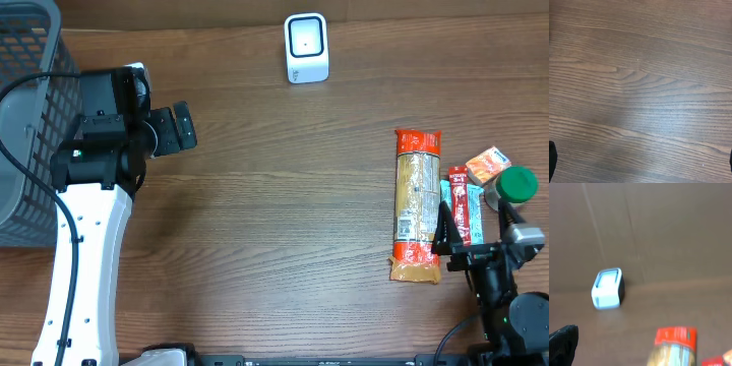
Operator: Work out how far the blurred cracker pack near 674,345 is from the camera's viewpoint.
Robot: 29.1 cm.
Operator: depth check: the spot at pixel 567,213 vs the scanner near 607,289, which is farther
Robot: The spot at pixel 567,213.
Operator: Please estimate how far the spot at pixel 591,280 lies from the blurred cracker pack near 674,345.
Robot: 52.0 cm.
Operator: Estimate depth: the spot at pixel 670,290.
Robot: 56.7 cm.
Operator: Please give distance of the scanner near 607,289 from the spot at pixel 585,317.
Robot: 10.8 cm.
